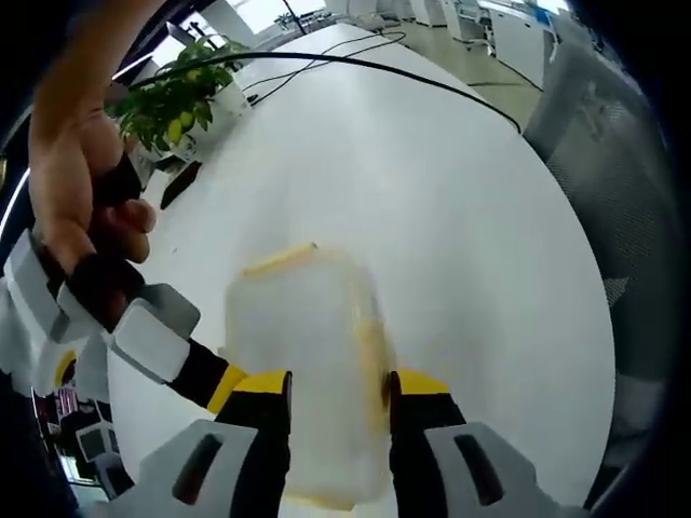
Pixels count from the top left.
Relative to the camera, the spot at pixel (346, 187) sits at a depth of 24.9 centimetres.
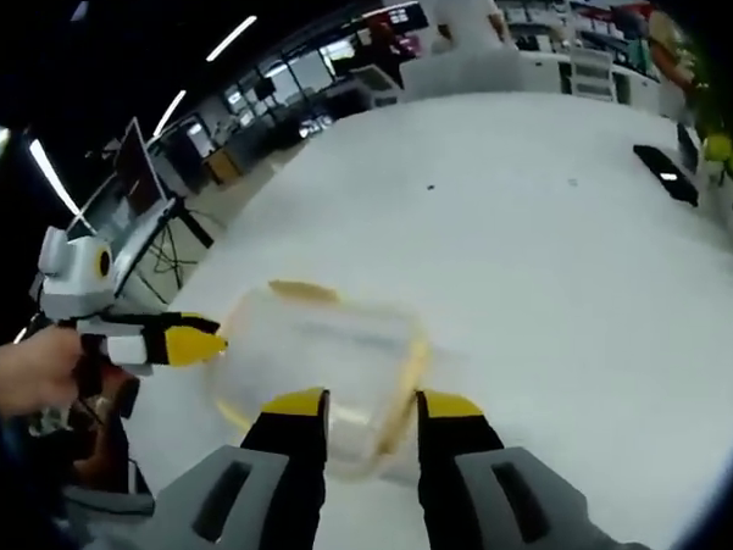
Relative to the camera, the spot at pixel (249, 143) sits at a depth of 409.5 centimetres.
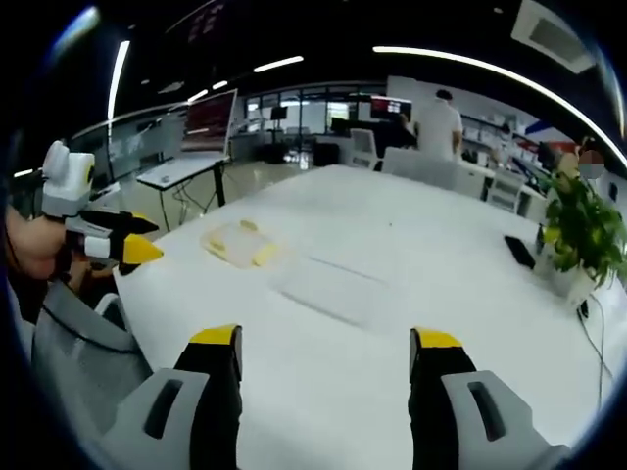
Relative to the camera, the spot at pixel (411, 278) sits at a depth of 35.8 centimetres.
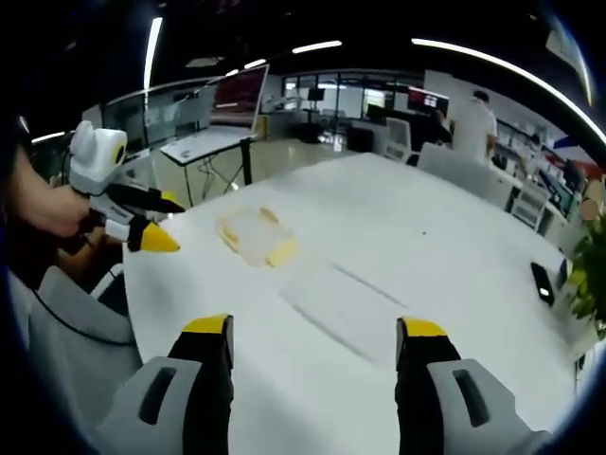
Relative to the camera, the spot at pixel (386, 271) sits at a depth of 33.0 centimetres.
